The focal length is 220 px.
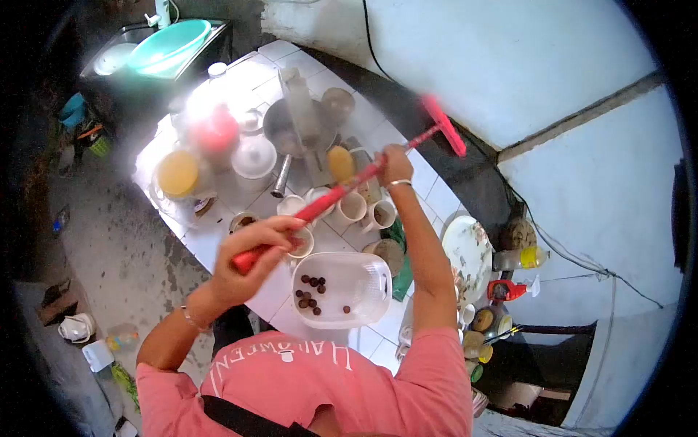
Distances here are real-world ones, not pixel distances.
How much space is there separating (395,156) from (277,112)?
351 millimetres

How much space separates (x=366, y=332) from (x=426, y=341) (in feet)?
1.21

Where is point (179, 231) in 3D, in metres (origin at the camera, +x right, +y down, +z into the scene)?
(-0.415, 0.037, 0.436)

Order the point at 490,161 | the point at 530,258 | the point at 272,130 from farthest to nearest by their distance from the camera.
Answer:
1. the point at 490,161
2. the point at 530,258
3. the point at 272,130

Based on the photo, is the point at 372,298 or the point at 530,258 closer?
the point at 372,298

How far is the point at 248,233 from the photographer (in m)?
0.22

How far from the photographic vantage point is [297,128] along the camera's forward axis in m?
0.52

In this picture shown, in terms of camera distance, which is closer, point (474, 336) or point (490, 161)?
point (474, 336)

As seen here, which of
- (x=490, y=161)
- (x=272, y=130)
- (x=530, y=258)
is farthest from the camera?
(x=490, y=161)

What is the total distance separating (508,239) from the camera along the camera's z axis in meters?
0.84

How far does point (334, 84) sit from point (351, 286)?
67.3cm

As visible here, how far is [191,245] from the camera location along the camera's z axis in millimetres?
443

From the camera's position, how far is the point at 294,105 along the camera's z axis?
1.730 ft

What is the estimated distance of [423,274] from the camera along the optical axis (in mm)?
357

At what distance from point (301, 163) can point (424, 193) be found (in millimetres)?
439

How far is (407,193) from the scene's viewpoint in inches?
16.87

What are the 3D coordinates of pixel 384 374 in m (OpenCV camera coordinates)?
(0.044, 0.189, 0.216)

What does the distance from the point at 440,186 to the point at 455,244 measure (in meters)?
0.23

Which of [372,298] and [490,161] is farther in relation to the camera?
[490,161]

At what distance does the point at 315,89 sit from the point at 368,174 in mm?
473

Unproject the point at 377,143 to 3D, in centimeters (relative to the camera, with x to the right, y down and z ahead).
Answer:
(9.5, -23.4, 68.5)

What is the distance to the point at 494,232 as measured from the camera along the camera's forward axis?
0.88 meters

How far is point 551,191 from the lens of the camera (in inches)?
33.91
